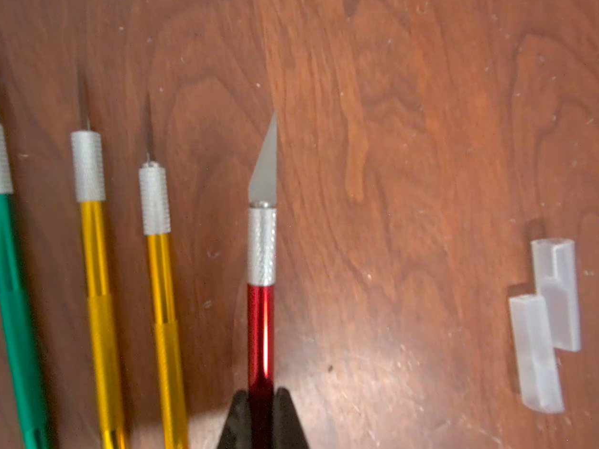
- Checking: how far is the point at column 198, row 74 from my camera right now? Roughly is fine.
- 0.11 m from the camera.
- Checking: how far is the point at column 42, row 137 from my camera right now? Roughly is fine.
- 0.09 m from the camera.
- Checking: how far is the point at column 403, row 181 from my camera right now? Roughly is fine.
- 0.13 m from the camera.
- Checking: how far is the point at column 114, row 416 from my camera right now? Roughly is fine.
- 0.10 m from the camera.
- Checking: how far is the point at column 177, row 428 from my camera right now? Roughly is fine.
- 0.10 m from the camera.
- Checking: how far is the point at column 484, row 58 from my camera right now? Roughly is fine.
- 0.14 m from the camera.
